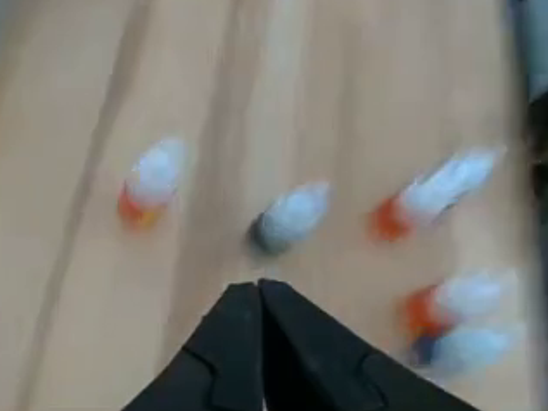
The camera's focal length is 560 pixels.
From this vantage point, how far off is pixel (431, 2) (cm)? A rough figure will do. 36 centimeters
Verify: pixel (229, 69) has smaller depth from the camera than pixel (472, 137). yes
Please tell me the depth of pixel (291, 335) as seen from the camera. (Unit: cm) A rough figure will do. 8 centimeters
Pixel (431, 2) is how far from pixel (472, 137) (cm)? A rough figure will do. 9 centimeters
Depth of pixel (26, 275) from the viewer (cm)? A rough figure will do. 20 centimeters
